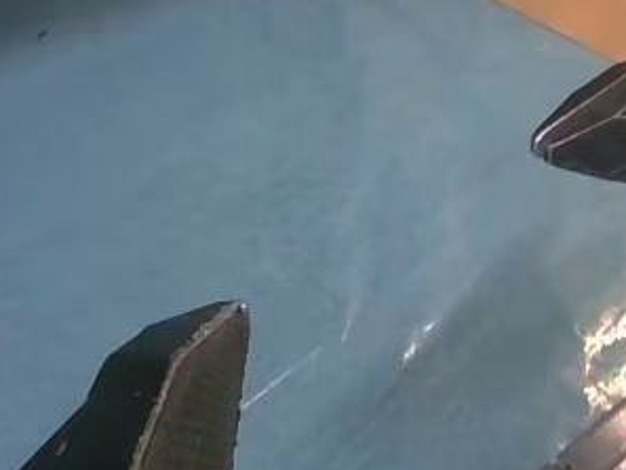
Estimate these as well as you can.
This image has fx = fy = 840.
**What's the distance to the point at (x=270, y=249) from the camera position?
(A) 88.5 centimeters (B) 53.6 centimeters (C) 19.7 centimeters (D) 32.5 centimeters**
D

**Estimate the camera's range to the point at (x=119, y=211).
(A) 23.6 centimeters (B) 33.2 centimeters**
B

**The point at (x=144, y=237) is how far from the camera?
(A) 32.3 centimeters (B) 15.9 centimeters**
A

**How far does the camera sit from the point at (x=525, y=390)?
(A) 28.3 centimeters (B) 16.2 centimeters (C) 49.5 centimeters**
A

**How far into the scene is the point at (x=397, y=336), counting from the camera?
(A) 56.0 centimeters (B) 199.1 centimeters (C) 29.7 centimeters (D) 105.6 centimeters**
C

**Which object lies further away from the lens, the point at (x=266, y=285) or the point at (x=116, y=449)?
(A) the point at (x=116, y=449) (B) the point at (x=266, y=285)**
B

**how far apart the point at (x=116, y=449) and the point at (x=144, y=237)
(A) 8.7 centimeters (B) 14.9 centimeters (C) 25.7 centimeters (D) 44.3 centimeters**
C

